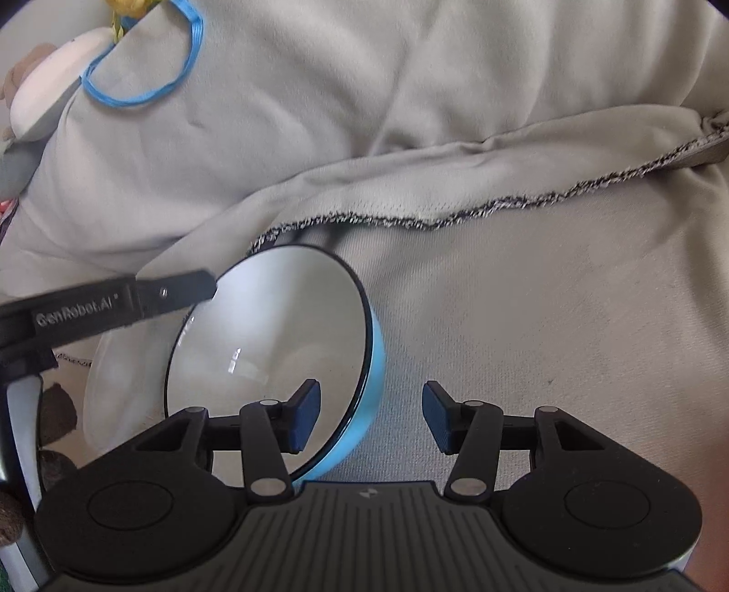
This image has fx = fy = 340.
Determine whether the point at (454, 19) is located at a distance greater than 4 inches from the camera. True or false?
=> true
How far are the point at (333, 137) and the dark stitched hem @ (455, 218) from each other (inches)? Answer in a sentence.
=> The 3D distance between the point at (333, 137) and the dark stitched hem @ (455, 218) comes to 5.6 inches.
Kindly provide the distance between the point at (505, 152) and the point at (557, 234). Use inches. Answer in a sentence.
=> The distance from the point at (505, 152) to the point at (557, 234) is 4.6 inches.
